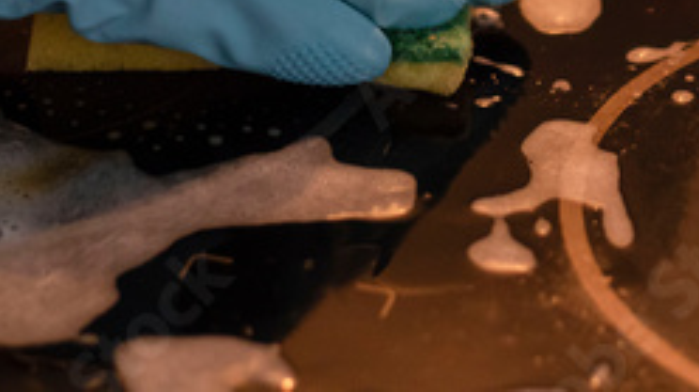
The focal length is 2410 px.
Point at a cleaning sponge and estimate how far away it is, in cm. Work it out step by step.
Pixel: (429, 54)
Endpoints: (379, 80), (469, 38)
Size in pixels = √((469 - 379)² + (80 - 38)²) = 99 px
True size ≈ 2.2 cm
Depth = focal length × true size / size in pixels = 2410 × 2.2 / 99 = 53.6 cm
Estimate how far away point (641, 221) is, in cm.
50.8
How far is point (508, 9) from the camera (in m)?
0.563
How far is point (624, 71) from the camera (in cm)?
54.5
